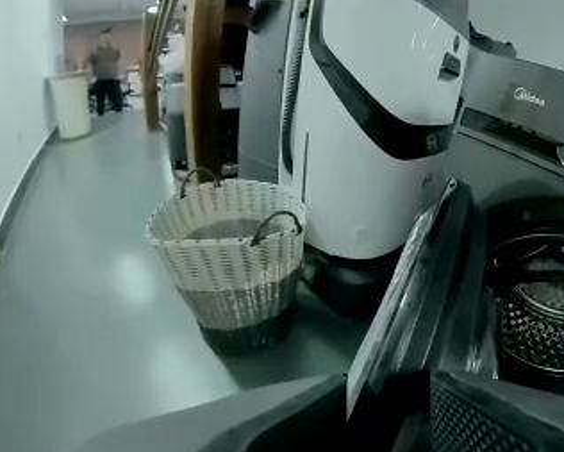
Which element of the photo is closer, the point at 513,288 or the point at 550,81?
the point at 550,81

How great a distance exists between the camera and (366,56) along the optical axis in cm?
56.7

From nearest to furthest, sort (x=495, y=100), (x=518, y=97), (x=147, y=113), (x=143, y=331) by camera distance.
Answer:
(x=518, y=97) → (x=495, y=100) → (x=143, y=331) → (x=147, y=113)

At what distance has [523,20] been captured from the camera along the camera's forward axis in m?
0.91

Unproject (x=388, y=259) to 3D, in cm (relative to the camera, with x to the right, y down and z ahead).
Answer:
(33.2, 10.9, 81.2)

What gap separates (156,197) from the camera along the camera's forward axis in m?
1.69

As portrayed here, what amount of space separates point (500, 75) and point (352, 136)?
0.40 meters

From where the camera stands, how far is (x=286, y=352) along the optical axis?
0.82m

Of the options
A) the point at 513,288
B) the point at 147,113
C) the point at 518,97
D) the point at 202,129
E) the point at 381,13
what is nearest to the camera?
the point at 518,97

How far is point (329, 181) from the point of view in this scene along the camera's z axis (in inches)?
29.12

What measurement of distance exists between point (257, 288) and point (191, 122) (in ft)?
3.48

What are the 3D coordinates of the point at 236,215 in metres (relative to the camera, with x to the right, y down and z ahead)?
(-0.153, -0.036, 0.953)

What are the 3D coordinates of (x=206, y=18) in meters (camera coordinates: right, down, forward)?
(-0.419, -0.949, 1.167)

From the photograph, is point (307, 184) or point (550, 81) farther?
point (307, 184)

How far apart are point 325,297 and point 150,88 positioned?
2956mm

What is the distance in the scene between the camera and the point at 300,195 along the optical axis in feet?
2.71

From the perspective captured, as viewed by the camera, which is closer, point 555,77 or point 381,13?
point 555,77

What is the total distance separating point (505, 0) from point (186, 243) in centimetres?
199.0

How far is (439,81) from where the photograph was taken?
60.2 cm

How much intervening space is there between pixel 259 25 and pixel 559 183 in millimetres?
903

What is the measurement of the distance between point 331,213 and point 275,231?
0.18 metres

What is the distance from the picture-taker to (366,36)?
1.804 ft

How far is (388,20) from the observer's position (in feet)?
1.68
